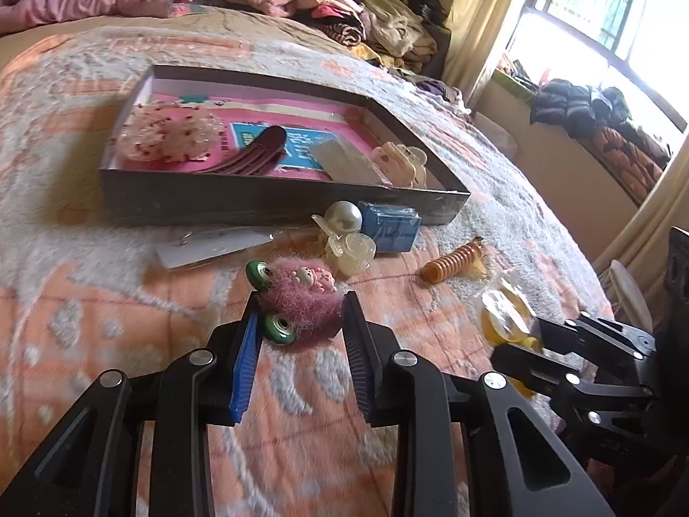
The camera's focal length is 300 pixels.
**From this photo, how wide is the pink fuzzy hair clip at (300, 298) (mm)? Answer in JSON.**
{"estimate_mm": 31}

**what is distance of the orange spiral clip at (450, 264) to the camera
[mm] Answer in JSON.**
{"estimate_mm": 215}

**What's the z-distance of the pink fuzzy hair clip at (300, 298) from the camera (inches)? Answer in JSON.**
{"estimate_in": 4.1}

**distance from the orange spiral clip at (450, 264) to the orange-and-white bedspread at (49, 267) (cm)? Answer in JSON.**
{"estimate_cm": 27.1}

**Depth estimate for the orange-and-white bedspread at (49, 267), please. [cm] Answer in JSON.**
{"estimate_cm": 12.3}

